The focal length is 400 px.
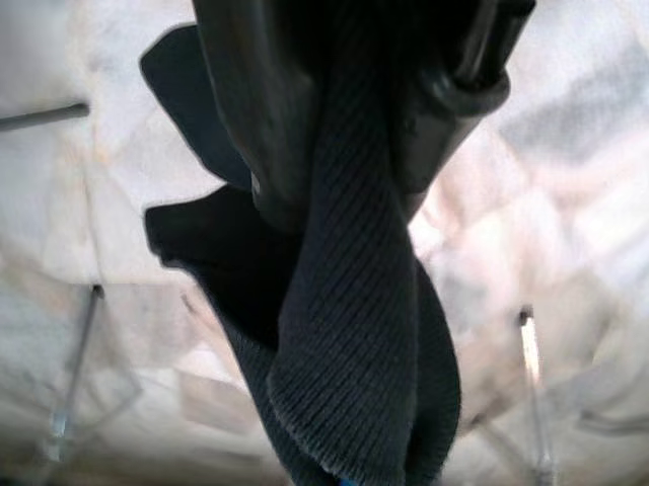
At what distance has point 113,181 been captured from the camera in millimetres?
832

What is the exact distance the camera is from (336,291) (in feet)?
0.194

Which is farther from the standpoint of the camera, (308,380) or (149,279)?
(149,279)

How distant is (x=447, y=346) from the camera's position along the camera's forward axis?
0.093 metres

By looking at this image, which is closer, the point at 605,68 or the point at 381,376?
the point at 381,376

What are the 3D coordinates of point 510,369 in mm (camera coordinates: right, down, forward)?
(499, 317, 1073)

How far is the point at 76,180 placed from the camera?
838mm

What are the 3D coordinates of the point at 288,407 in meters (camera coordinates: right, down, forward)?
(-0.006, 0.025, 0.063)

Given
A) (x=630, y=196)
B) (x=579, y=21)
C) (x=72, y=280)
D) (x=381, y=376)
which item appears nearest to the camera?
(x=381, y=376)

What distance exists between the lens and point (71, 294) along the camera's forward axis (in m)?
1.009

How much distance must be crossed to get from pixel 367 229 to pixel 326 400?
2.7 cm

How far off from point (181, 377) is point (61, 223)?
53.6cm

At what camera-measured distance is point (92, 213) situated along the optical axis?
34.49 inches

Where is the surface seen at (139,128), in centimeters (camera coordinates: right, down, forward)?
(-35.4, -23.6, 76.5)

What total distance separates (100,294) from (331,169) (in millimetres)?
1086

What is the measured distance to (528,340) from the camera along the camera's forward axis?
3.038 ft

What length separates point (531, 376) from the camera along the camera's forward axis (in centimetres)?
90.0

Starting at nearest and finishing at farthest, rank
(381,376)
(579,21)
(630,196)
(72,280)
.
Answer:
(381,376), (579,21), (630,196), (72,280)

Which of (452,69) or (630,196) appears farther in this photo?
(630,196)

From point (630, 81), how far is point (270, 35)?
82.7cm

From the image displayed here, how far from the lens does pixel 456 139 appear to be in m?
0.068

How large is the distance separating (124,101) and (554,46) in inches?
29.59

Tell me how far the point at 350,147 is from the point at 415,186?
0.014 metres
